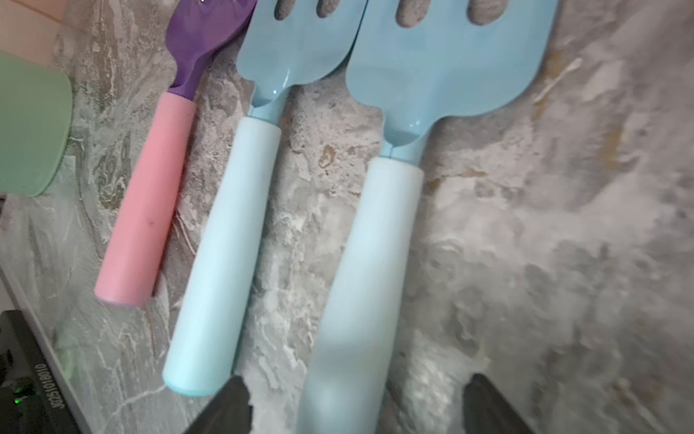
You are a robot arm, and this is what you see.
Estimate the distance from the camera to point (118, 42).

26.6 centimeters.

Report the point-to-point distance between point (189, 70) and point (491, 233).

16.8 centimeters.

What is the distance between the camera and point (113, 329)?

21.7 centimeters.

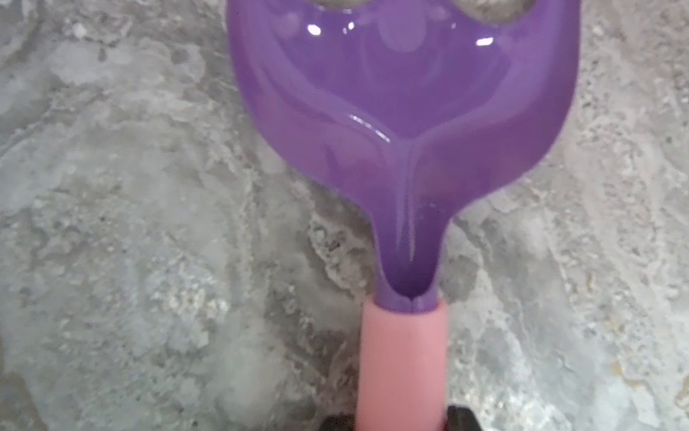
Estimate the distance from the camera to point (486, 389).

10.3 centimeters.

Report the point-to-point distance between point (196, 420) and point (486, 389).

6.5 centimeters.

What is the distance between the camera and point (467, 133)?

8.5 centimeters.

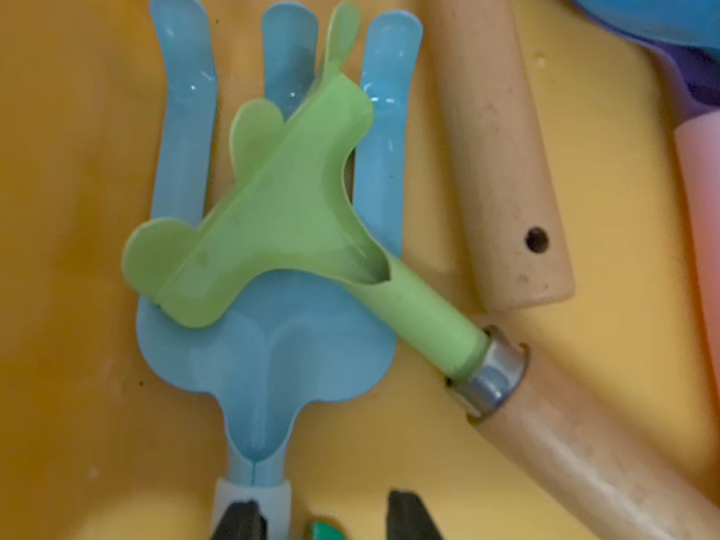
Estimate the distance from the camera to point (570, 147).

15.0 centimeters.

Report the point-to-point distance between point (292, 230) and point (570, 147).

8.1 centimeters.

What is the distance between the camera and point (696, 62)?

14.4 centimeters.

